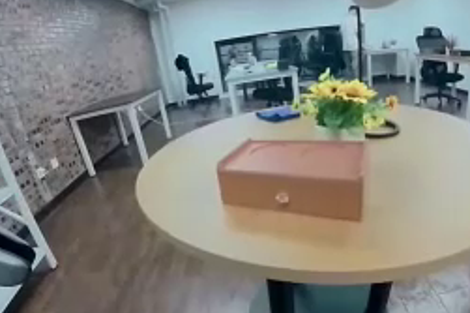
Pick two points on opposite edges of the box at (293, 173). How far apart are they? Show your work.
Actual size ≈ 23.9 cm
Endpoints: (217, 165), (364, 181)
Apparent size = √((364 − 217)² + (181 − 165)²) = 148 px
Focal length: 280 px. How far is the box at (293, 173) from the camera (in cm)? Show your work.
Distance from the camera = focal length × actual size / apparent size = 280 × 23.9 / 148 = 45.2 cm
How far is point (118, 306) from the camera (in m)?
1.235
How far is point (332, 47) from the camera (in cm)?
448.4
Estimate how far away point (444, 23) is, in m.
3.479
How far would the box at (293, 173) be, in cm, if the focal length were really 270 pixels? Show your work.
Distance from the camera = focal length × actual size / apparent size = 270 × 23.9 / 148 = 43.6 cm
